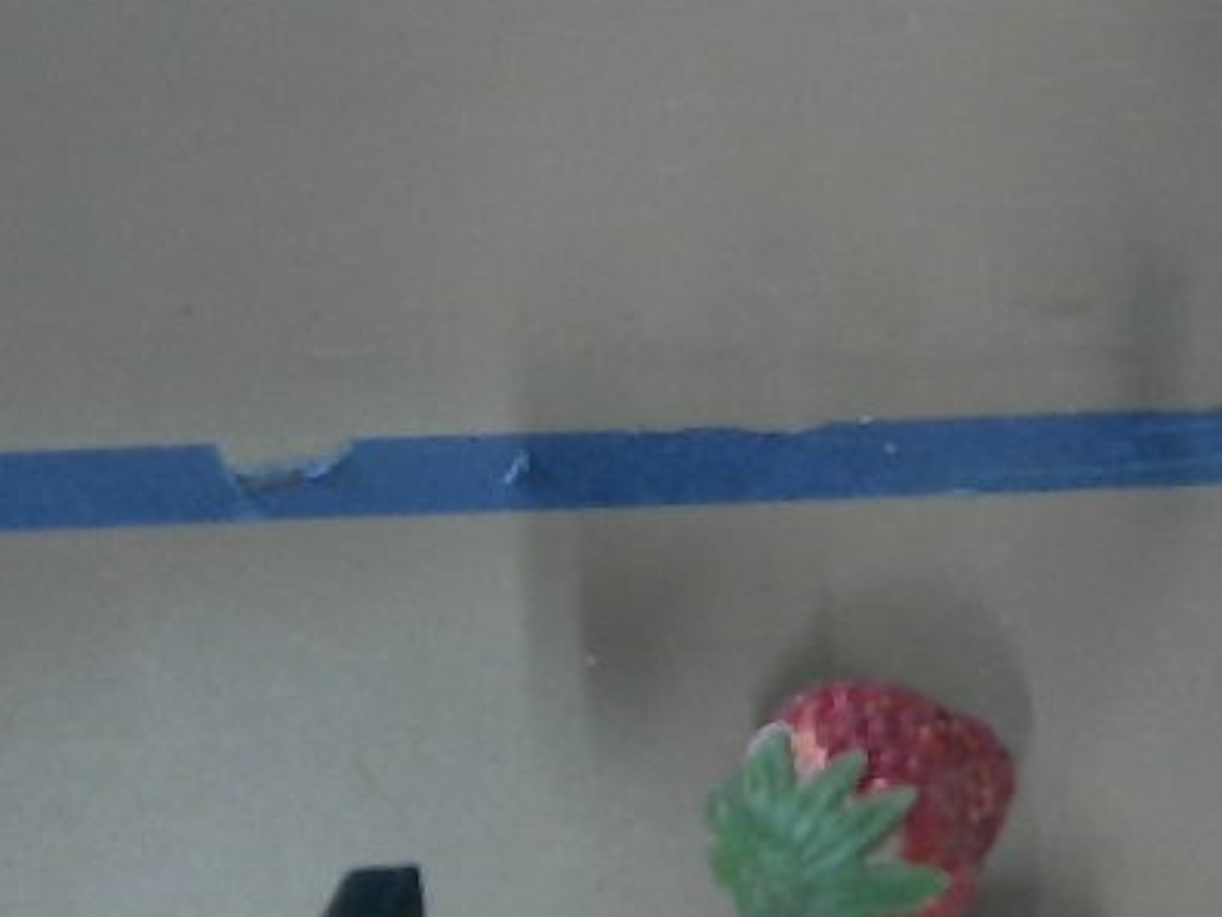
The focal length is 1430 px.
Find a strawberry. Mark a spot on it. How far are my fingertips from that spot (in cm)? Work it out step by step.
Where the fingertips would meet: at (845, 894), depth ≈ 16.0 cm
Strawberry: at (860, 820), depth ≈ 15.6 cm
Ahead = object depth - fingertip depth = 15.6 - 16.0 = -0.4 cm
Right of the fingertips ≈ 0.1 cm
Down from the fingertips ≈ -1.0 cm
Distance = √(ahead² + right² + down²) = √((-0.4)² + 0.1² + (-1.0)²) = 1.1 cm
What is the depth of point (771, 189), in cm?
17.8
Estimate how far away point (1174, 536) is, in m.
0.18
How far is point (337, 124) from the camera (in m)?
0.17
